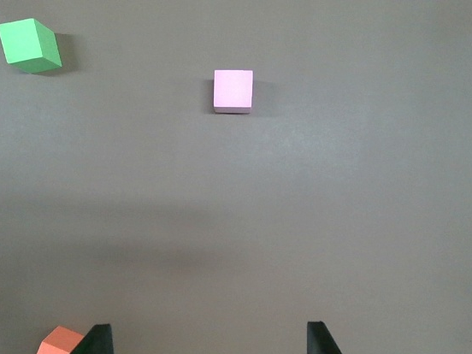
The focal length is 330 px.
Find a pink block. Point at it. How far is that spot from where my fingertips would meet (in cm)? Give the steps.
Where the fingertips would meet: pixel (211, 327), depth: about 16.4 cm
Pink block: pixel (233, 85), depth: about 53.4 cm
Forward = object depth - fingertip depth = 53.4 - 16.4 = 37.0 cm
Right of the fingertips: about 1.2 cm
Down from the fingertips: about -25.6 cm
Distance = sqrt(forward^2 + right^2 + down^2) = sqrt(37.0^2 + 1.2^2 + (-25.6)^2) = 45.0 cm
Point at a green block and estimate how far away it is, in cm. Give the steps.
Pixel: (30, 47)
Edges: (5, 51), (55, 40)
Size in the image = sqrt((55 - 5)^2 + (51 - 40)^2) = 51 px
True size: about 7.9 cm
Depth = focal length * true size / size in the image = 330 * 7.9 / 51 = 51.1 cm
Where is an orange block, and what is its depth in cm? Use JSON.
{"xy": [62, 339], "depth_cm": 62.7}
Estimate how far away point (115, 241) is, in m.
0.630
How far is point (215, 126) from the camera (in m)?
0.600
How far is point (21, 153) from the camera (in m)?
0.610
